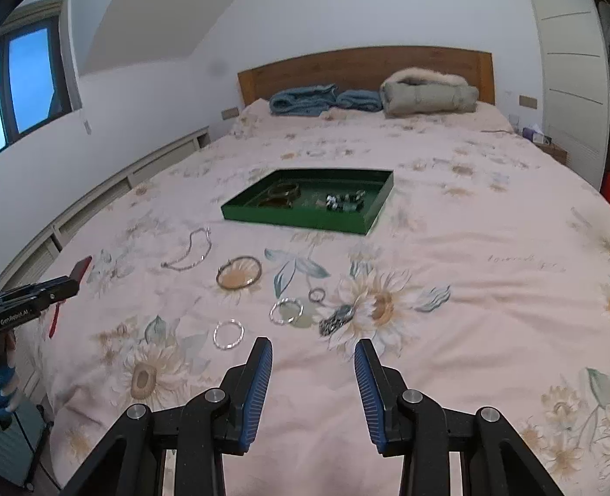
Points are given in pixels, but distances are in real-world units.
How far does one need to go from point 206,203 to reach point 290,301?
0.46 metres

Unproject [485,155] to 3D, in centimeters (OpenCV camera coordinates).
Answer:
(55.3, -30.4, 65.8)

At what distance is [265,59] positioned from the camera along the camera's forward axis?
5.509ft

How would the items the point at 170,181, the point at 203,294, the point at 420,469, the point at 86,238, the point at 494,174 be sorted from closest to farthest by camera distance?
the point at 420,469 < the point at 203,294 < the point at 494,174 < the point at 86,238 < the point at 170,181

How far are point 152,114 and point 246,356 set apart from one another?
6.573ft

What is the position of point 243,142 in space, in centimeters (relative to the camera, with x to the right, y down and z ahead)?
(-33.3, -58.2, 136.3)

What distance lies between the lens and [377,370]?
87 millimetres

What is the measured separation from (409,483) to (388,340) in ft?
0.70

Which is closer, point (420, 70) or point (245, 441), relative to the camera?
point (245, 441)

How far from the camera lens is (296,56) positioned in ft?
5.27

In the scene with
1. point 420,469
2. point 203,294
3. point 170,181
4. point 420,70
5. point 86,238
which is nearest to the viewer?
point 420,469

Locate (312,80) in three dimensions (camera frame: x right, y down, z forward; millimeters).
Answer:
(44, -1211, 1656)

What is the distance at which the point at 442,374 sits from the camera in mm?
199

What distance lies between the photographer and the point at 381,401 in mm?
71

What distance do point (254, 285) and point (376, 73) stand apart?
1.78m

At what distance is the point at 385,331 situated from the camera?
0.25m

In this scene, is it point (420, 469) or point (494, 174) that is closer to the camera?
point (420, 469)

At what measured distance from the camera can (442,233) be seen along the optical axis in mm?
360

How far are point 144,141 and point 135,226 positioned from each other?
1268 millimetres

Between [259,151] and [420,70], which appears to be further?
[420,70]

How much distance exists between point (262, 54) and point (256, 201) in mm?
1768

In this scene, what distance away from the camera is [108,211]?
81.6cm

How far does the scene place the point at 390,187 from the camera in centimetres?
51.0
